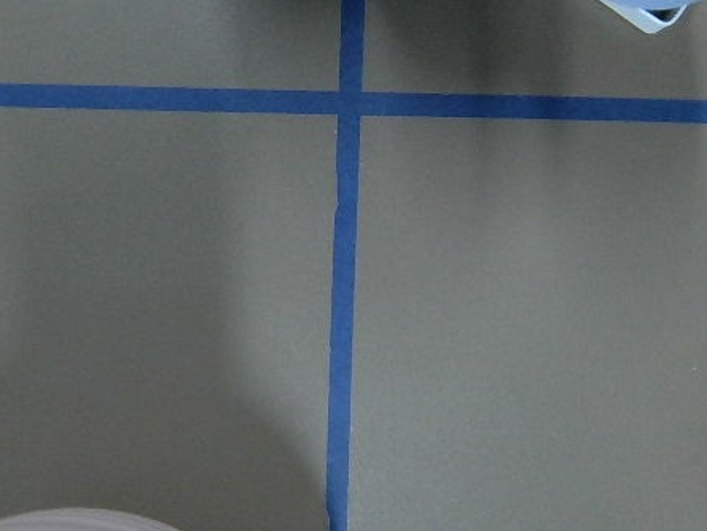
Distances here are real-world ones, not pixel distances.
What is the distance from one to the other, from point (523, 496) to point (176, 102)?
0.769 ft

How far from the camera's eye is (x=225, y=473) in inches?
13.00

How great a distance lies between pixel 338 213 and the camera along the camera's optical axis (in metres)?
0.323

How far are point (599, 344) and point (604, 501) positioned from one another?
7.2cm

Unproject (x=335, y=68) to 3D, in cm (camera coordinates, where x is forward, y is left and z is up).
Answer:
(31.7, 0.8, 8.5)

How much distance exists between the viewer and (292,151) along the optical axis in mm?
320

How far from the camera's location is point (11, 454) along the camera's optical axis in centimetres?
32.7

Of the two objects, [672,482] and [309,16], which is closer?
[309,16]

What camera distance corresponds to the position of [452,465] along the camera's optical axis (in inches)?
13.10

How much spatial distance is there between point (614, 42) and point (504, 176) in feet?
0.241

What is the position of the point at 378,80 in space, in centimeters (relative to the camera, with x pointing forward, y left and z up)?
(31.8, -1.1, 8.0)

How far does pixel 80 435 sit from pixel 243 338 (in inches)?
3.41

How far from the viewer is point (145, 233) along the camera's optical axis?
1.054ft

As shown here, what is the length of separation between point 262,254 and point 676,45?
20.0cm

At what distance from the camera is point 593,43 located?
0.319m

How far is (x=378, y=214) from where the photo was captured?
0.323 metres

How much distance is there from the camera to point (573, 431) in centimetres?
33.3

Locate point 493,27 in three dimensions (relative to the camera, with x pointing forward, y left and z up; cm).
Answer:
(31.8, -6.0, 10.2)

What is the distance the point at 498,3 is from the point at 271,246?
0.469ft

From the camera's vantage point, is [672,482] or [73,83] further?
[672,482]
